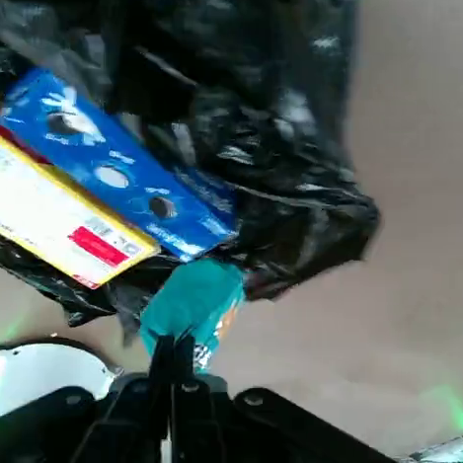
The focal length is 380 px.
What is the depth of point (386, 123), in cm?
30.2
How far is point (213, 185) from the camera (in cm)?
30.5
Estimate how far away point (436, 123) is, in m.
0.303
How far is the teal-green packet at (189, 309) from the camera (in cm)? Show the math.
Real size ~ 3.3 cm
Edge pixels: (158, 291), (219, 327)
Size in the image = sqrt((219 - 158)**2 + (327 - 291)**2) = 71 px
Depth = focal length * real size / size in the image = 380 * 3.3 / 71 = 17.7 cm
